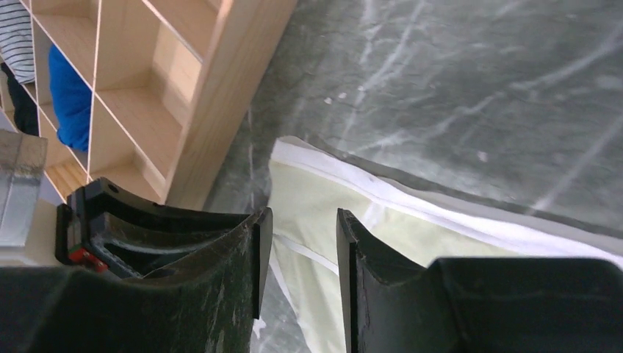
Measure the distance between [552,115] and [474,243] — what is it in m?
0.075

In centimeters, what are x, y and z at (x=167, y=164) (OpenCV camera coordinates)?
(-11.9, -0.8, 25.2)

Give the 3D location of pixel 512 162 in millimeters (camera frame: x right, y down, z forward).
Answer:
(94, -6, 152)

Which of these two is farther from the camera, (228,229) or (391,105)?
(228,229)

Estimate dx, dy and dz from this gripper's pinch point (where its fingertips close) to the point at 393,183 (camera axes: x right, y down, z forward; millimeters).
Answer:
(51, -14, 41)

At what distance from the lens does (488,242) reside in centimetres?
16.9

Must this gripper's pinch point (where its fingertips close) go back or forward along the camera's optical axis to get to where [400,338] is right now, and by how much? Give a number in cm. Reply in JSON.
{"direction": "back", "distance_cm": 9.6}

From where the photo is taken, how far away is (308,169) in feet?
0.728

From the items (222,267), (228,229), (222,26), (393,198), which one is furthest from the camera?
(228,229)

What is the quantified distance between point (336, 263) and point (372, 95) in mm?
123

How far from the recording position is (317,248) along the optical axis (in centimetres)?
24.3

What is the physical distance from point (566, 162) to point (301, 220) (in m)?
0.165

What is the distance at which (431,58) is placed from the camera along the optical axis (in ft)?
0.518

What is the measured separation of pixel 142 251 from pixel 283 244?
0.370 ft

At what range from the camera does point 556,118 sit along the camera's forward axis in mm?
137

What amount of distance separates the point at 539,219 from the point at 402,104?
0.087 metres

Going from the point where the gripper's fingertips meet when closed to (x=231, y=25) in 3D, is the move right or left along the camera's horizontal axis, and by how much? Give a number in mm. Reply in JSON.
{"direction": "left", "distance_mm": 39}

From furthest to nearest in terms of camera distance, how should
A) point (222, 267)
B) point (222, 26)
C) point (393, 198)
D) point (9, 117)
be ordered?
point (9, 117), point (393, 198), point (222, 26), point (222, 267)

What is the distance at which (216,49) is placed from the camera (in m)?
0.171

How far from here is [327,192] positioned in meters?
0.221

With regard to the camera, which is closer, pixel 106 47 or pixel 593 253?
pixel 593 253

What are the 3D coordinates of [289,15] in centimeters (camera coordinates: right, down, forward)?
(-1.7, -9.7, 19.4)

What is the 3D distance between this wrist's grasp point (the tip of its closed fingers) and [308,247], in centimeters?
10.6

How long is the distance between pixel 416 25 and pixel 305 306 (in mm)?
227

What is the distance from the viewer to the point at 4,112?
43.6 centimetres

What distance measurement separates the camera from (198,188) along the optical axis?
0.920ft

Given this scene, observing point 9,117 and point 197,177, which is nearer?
point 197,177
